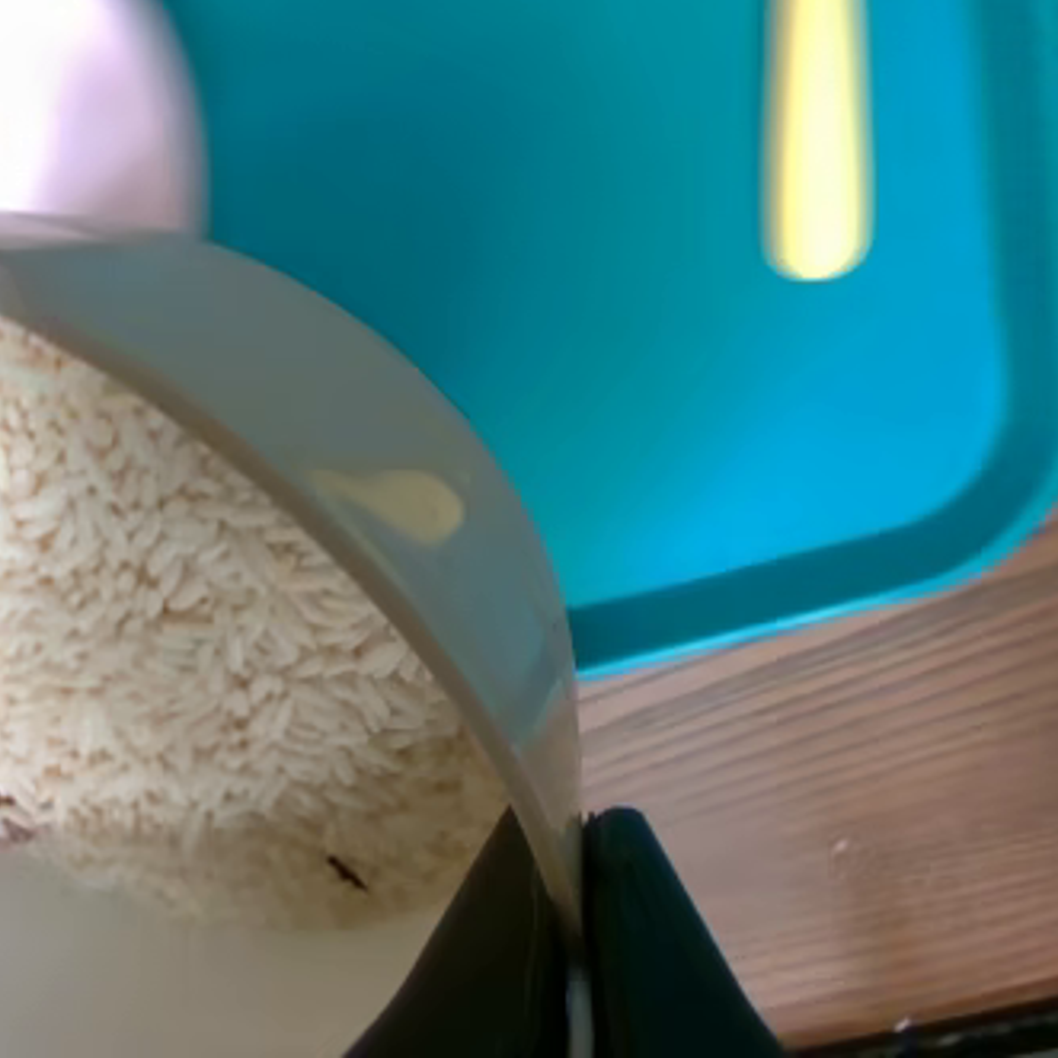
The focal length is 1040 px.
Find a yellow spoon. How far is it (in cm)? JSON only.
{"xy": [816, 87], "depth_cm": 22.9}
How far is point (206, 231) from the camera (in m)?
0.248
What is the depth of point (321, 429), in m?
0.080
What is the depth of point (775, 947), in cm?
36.0
